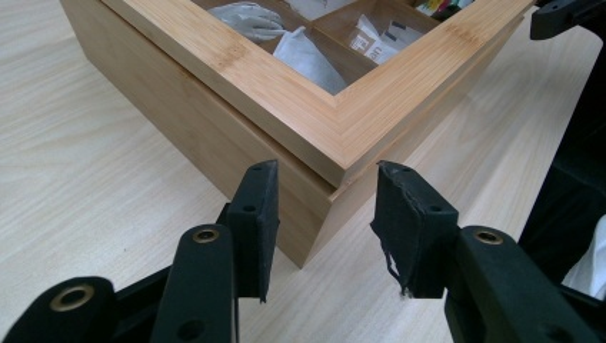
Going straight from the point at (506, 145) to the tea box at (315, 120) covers 21.7 centimeters.
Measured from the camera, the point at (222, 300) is 5.3 centimeters away.
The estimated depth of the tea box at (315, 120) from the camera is 10.5 centimeters.
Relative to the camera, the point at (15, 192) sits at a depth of 17.0 centimeters.
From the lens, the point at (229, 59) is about 11.9 centimeters away.
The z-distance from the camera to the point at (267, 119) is 10.8 centimeters.
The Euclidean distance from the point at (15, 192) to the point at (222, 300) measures 18.7 centimeters.
